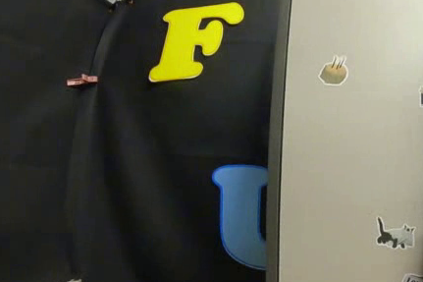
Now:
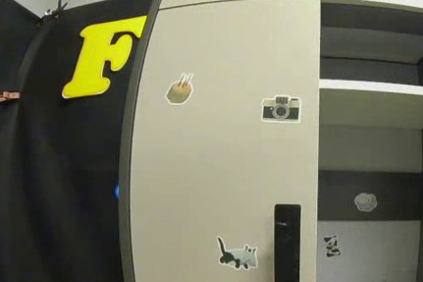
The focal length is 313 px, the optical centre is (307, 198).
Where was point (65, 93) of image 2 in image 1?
[152, 77]
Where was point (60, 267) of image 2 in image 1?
[142, 254]
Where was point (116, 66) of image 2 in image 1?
[209, 51]
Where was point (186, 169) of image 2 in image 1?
[346, 149]
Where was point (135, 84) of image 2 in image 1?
[282, 63]
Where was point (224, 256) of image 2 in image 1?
[382, 236]
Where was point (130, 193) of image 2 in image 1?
[281, 171]
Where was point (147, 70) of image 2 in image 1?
[292, 50]
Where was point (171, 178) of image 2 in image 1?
[329, 157]
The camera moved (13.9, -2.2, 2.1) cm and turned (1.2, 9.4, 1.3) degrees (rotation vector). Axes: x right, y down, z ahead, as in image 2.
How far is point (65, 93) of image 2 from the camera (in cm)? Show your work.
Match in image 1: (152, 77)
Lens distortion: too large to triangulate
Estimated depth ≈ 71.1 cm
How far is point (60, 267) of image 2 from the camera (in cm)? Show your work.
Match in image 1: (142, 254)
Lens distortion: too large to triangulate
Estimated depth ≈ 73.1 cm
